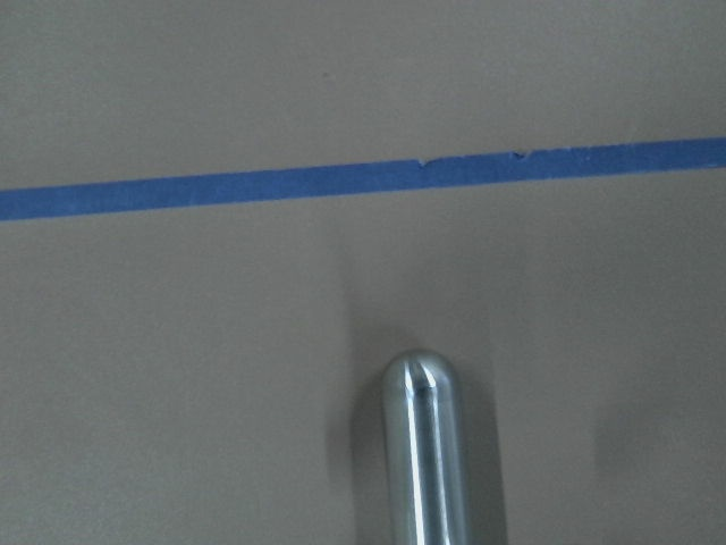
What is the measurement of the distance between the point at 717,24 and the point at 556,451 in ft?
0.484

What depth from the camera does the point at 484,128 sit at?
0.169 meters

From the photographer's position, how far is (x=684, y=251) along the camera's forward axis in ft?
0.560

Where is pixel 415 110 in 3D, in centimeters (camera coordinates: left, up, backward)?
(-1.7, 5.3, -16.8)

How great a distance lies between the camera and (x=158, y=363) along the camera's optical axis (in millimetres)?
170

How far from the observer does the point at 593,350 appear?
0.563 ft

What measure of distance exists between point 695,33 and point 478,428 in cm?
14.6

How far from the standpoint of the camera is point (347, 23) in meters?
0.167

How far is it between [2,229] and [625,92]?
8.05 inches

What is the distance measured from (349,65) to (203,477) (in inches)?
5.55

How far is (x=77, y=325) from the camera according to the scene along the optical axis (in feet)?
0.556

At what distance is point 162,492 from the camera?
0.172m

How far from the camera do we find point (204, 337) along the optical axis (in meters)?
0.170

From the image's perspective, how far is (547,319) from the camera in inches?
6.73

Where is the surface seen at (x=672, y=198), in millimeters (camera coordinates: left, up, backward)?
(-100, 25, -170)

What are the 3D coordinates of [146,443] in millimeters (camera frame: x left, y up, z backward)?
(70, -54, -171)

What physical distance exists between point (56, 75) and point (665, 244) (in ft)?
0.665

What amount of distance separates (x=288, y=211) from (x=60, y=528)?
12.8 cm
